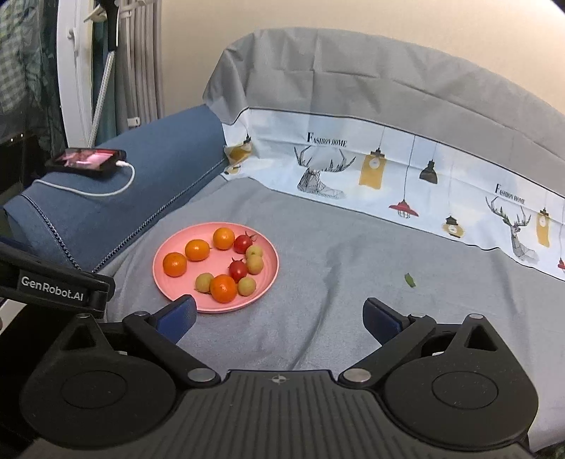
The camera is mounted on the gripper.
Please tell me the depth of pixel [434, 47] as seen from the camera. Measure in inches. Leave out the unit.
22.0

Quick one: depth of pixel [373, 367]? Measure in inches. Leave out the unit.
2.4

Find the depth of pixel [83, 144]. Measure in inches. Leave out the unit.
35.0

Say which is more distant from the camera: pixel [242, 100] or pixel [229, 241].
pixel [242, 100]

